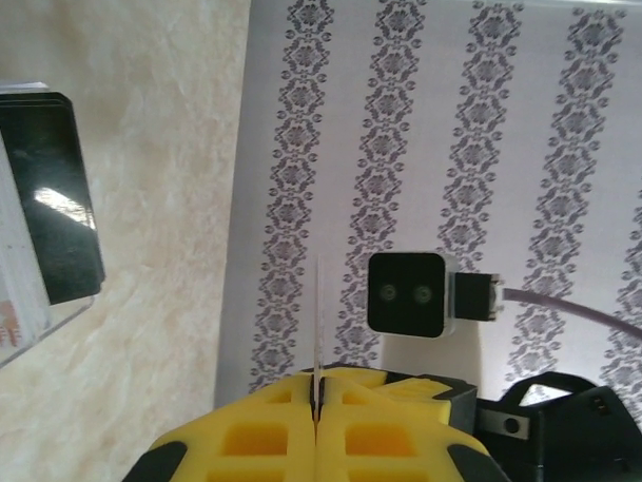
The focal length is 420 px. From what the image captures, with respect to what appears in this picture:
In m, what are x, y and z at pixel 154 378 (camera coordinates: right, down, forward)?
(-0.170, 0.140, 0.415)

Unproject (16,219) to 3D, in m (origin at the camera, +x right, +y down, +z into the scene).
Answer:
(-0.108, -0.007, 0.143)

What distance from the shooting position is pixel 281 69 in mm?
629

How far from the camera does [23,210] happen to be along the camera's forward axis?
147 millimetres

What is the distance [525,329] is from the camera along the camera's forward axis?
24.39 inches

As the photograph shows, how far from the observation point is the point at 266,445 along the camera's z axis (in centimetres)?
7.0

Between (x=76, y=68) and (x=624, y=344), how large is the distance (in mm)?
743

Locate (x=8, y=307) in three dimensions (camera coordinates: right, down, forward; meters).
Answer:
(-0.111, 0.024, 0.144)

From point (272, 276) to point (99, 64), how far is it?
1.382 feet

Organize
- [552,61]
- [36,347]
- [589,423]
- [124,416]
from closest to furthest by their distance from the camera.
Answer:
1. [589,423]
2. [36,347]
3. [124,416]
4. [552,61]

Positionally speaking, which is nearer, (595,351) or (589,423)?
(589,423)

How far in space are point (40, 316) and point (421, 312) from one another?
0.539 feet

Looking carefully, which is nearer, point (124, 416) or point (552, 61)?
point (124, 416)

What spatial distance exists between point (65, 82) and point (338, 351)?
1.709 ft

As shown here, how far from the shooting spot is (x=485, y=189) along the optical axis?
0.61 meters

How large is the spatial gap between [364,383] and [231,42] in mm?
480

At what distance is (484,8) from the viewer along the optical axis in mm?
590

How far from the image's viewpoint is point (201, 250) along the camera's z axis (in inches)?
19.76

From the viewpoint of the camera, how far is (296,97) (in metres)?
0.63

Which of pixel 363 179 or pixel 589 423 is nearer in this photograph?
pixel 589 423

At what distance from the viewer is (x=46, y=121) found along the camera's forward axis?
151mm

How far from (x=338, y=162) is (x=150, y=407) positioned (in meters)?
0.41

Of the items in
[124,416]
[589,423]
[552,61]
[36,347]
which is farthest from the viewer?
[552,61]
